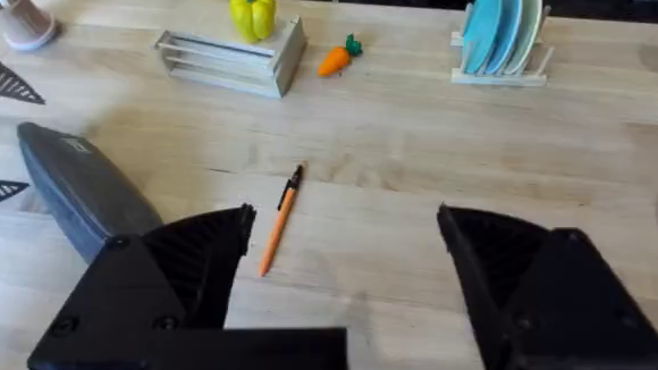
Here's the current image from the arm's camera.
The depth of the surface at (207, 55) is 58.5cm.
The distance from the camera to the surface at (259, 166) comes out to 55.6cm.
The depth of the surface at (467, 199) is 51.0cm.
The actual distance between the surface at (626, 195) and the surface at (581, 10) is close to 159.3cm.
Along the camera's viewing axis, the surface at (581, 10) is 170.6cm out.
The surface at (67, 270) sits 52.2cm from the camera.
